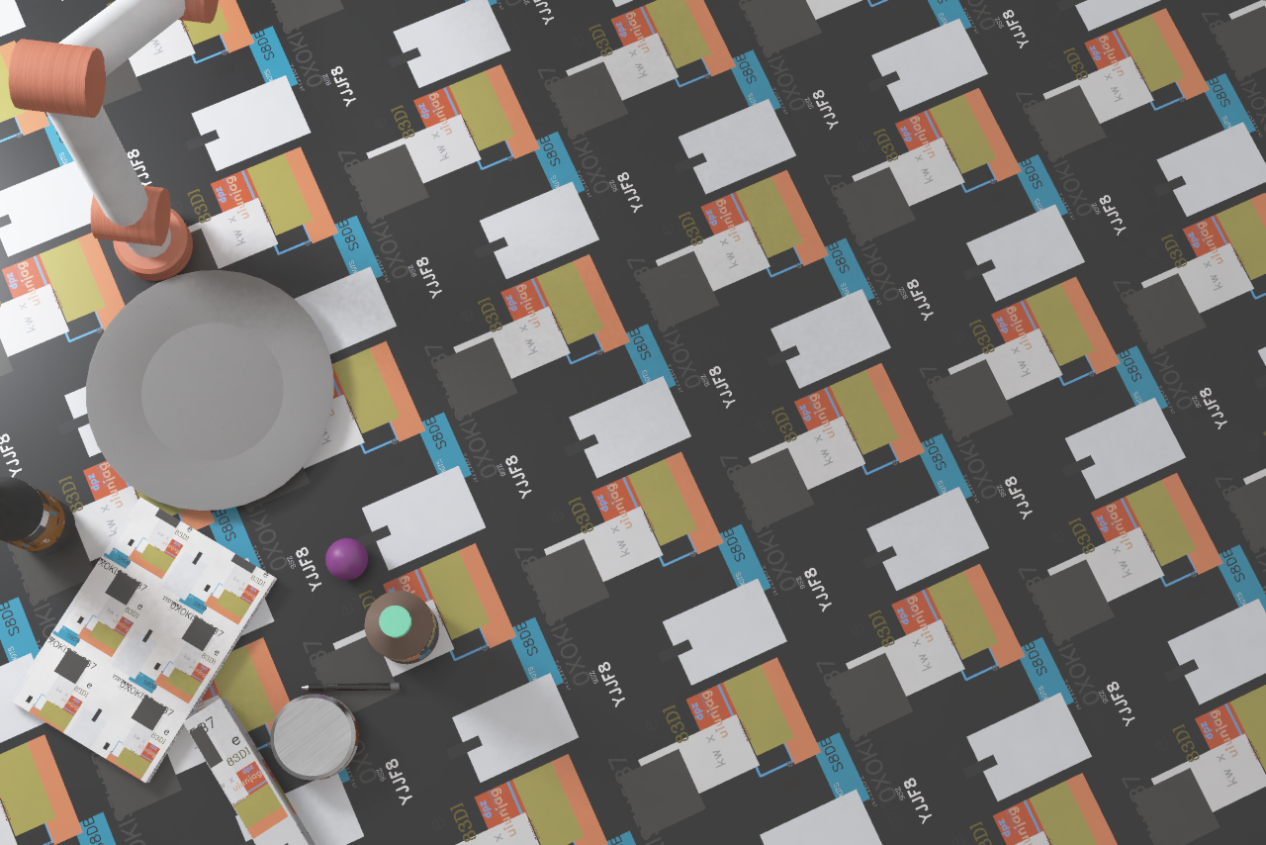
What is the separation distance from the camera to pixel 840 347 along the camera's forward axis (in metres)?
1.90

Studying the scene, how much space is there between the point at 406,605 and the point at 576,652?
20.4 cm

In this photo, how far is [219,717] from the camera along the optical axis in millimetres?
1764

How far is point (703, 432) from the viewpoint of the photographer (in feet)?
6.17

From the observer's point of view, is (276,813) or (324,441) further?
(324,441)

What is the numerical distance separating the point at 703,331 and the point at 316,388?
16.36 inches

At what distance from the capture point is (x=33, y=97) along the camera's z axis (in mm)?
1492

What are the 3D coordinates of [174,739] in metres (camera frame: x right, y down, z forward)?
(-0.465, 0.322, 1.797)

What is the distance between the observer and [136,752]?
1.78 meters

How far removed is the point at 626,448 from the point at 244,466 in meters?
0.40

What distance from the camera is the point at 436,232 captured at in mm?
1911

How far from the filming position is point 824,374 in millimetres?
1898

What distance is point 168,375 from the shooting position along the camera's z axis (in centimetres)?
186.5

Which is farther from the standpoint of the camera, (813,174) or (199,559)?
(813,174)

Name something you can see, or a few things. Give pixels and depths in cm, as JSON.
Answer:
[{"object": "pen", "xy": [351, 687], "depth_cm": 180.8}, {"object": "bottle", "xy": [402, 627], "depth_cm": 169.4}]

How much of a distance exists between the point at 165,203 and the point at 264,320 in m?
0.17

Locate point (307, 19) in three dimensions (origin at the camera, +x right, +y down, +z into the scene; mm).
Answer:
(-359, -444, 1952)
